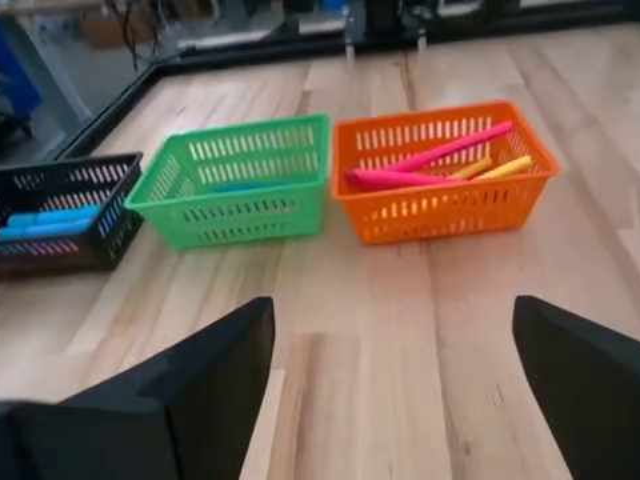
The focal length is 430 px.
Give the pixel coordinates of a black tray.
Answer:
(64, 247)

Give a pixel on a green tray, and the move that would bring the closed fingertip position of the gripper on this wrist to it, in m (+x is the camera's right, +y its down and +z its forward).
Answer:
[238,215], offset (-0.082, -0.039, 0.229)

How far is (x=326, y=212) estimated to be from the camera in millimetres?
374

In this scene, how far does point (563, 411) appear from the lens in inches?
3.19

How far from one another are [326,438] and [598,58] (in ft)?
1.847

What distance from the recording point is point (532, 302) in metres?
0.095

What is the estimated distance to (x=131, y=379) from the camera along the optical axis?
67 millimetres

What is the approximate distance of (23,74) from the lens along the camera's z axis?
2.709m

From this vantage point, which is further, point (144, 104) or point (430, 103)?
point (144, 104)

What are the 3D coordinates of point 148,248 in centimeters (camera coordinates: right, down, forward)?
(-14.5, 0.8, 38.2)

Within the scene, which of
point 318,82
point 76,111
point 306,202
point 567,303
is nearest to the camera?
point 567,303

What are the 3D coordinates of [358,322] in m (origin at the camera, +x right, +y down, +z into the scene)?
(0.026, 0.055, 0.288)

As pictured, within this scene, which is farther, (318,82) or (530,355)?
(318,82)

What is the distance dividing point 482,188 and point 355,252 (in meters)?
0.105

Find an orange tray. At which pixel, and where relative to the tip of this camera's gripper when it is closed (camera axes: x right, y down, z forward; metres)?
[443, 206], offset (0.066, -0.044, 0.188)

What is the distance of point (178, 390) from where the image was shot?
0.063 metres

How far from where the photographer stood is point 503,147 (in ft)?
1.171

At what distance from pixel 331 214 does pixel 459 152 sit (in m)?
0.126

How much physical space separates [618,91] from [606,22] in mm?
229

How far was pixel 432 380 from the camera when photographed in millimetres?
248
